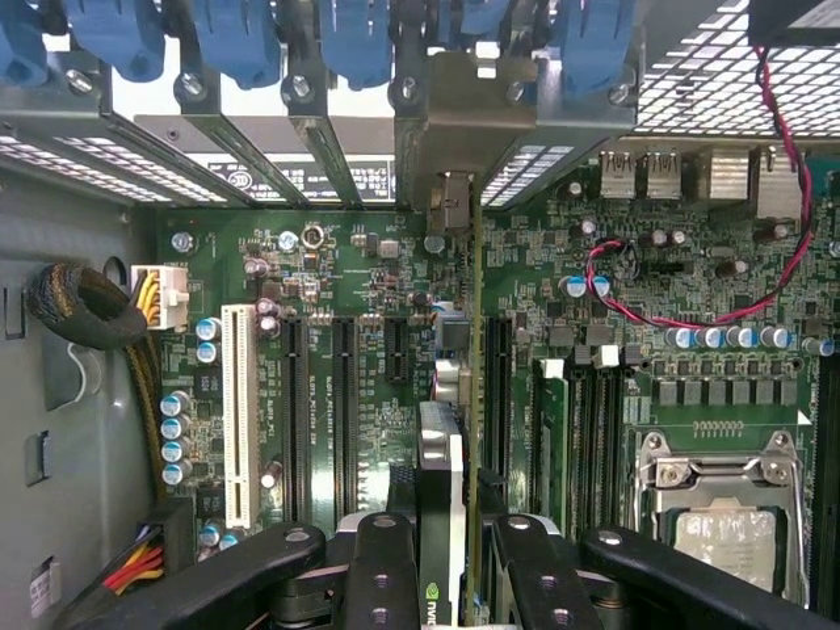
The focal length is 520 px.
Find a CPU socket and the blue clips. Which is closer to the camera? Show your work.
CPU socket: pixel (722, 513), depth ≈ 21.4 cm
Blue clips: pixel (356, 32), depth ≈ 8.4 cm
Comparison: 8.4 < 21.4
Closer to the camera: blue clips
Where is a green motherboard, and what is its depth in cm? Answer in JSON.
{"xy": [382, 276], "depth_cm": 20.8}
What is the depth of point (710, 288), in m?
0.214
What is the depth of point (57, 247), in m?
0.155
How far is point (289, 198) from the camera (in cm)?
19.2
